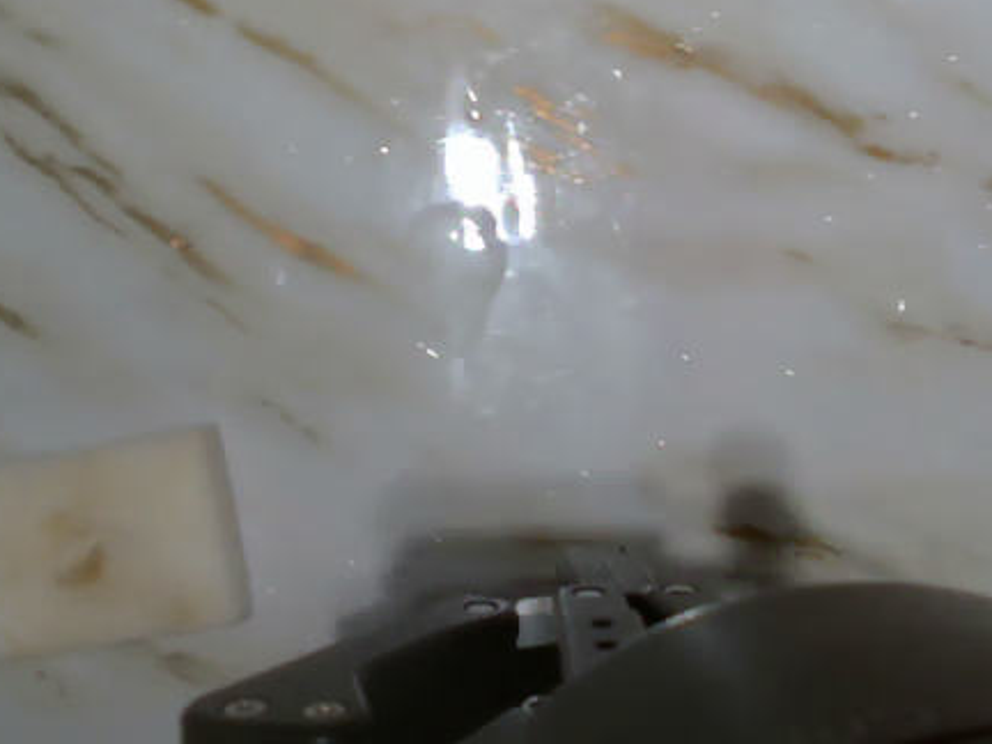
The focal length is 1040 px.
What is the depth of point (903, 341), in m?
0.379
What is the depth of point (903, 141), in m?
0.379
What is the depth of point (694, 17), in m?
0.382
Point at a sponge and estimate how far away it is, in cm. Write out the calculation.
Position in the image: (83, 536)
Opposite edges: (73, 452), (106, 642)
Size in pixels = √((106 − 73)² + (642 − 452)²) = 193 px
Physical size ≈ 6.6 cm
Distance from the camera = focal length × physical size ÷ size in pixels = 1040 × 6.6 ÷ 193 = 35.6 cm
